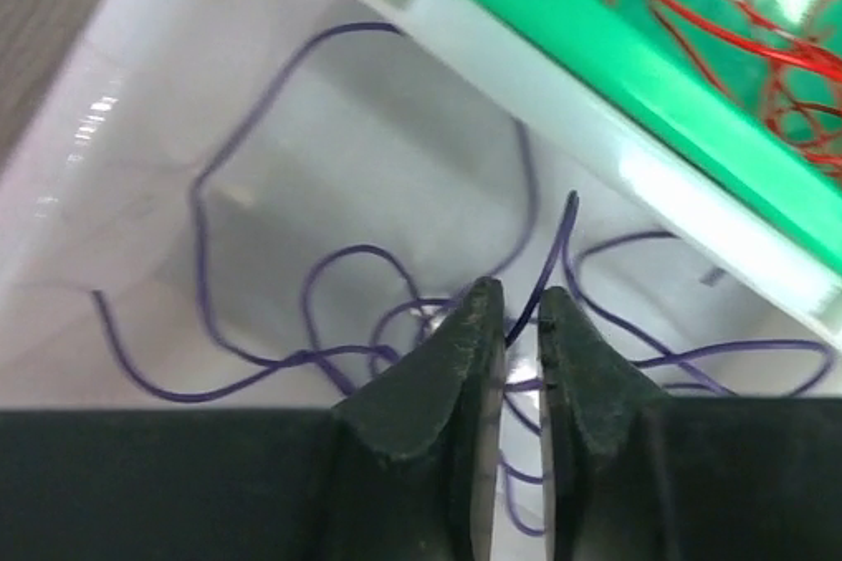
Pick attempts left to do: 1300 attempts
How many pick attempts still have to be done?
1300 attempts
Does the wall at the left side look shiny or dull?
It looks shiny, with small bright reflections on it.
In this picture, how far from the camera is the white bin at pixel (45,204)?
12 cm
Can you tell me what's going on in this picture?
Two dark gripper fingers are around a thin purple strand over a pale bin of loosely tangled purple strands, with thin red strands in a green area beside it.
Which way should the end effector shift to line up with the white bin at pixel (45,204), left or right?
left
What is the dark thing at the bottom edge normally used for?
It is used for grasping and picking things up.
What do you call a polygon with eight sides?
A polygon with eight sides is called an octagon.
